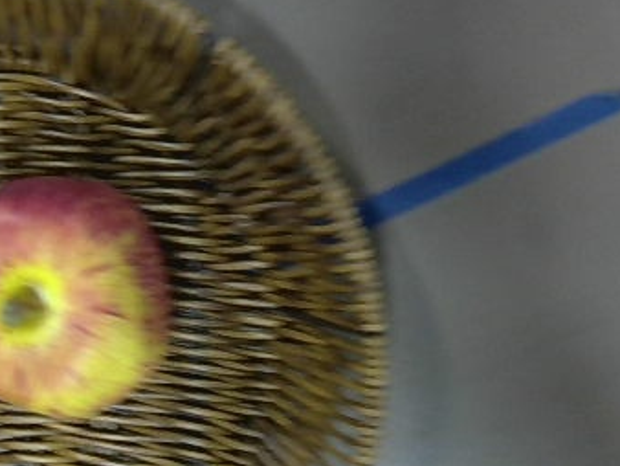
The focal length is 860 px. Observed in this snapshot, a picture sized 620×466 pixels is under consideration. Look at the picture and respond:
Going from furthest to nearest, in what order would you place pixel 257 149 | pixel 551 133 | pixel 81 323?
pixel 551 133 → pixel 257 149 → pixel 81 323

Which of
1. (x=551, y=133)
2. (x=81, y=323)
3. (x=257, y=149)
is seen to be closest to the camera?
(x=81, y=323)

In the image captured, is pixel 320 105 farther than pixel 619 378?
No

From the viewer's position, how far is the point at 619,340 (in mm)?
313

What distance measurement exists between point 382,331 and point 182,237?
8.0cm

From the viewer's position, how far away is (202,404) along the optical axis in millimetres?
310

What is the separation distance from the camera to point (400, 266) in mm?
307

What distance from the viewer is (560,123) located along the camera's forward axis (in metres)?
0.299

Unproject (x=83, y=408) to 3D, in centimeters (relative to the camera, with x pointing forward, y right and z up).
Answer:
(25.6, -6.9, -5.3)

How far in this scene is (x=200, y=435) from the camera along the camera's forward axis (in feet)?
1.021

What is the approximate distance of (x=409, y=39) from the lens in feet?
0.959

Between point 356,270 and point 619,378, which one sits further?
point 619,378

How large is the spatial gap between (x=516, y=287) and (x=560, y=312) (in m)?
0.019

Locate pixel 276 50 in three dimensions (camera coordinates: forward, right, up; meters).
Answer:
(0.292, -0.012, 0.062)

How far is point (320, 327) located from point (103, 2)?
127 mm

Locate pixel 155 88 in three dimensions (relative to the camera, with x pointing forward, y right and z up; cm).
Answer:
(27.9, -5.1, 4.7)

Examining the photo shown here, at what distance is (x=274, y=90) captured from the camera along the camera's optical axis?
0.857 ft

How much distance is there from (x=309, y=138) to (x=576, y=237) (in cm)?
10.6

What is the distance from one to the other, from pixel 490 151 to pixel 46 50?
15.3cm

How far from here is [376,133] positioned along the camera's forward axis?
29.8cm

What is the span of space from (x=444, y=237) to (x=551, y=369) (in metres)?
0.064

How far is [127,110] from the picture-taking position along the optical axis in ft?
0.949

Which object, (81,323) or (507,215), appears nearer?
(81,323)
